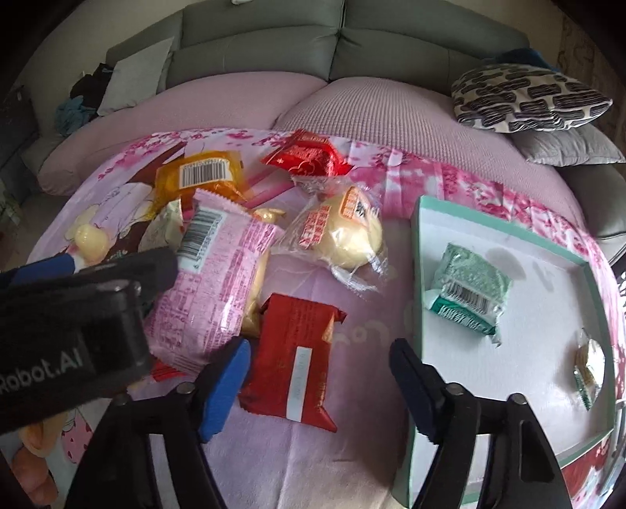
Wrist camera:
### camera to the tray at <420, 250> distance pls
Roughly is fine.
Around 16 centimetres.

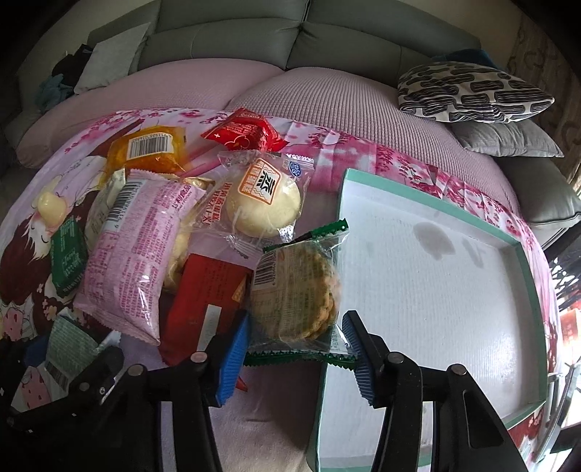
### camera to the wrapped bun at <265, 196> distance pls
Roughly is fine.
Around 14 centimetres.

